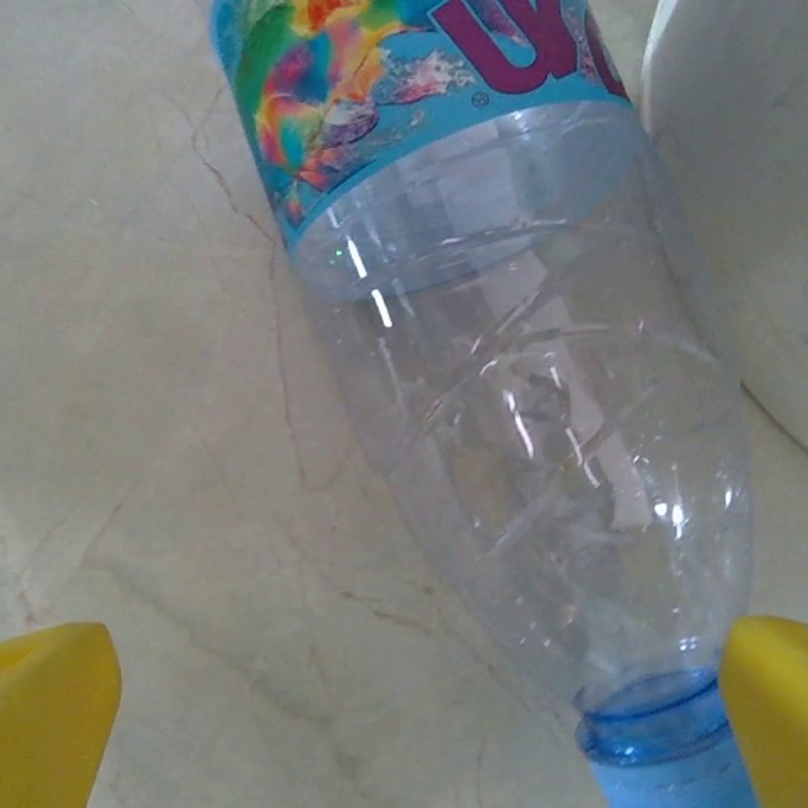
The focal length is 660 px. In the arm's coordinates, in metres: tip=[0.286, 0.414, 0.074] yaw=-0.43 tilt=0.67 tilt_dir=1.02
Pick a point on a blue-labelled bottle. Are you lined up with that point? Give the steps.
Blue-labelled bottle: pixel (495, 261)
Going straight down, the gripper lands at: (393, 615)
Gap right in the picture ≈ 0.012 m
Gap up in the picture ≈ 0.057 m
Picture right, in the arm's axes = (cos(yaw), sin(yaw)) = (cos(-0.43), sin(-0.43)) = (0.909, -0.417)
Picture up, in the arm's axes = (-sin(yaw), cos(yaw)) = (0.417, 0.909)
Move = gap right * picture right + gap up * picture up = 0.012 * (0.909, -0.417) + 0.057 * (0.417, 0.909) = (0.035, 0.047) m
Target = tip + move = (0.286, 0.414) + (0.035, 0.047) = (0.321, 0.461) m
Length of the move = sqrt(0.035^2 + 0.047^2) = 0.059 m
Lined up (within 0.02 m)? 0.059 >= 0.02, so no
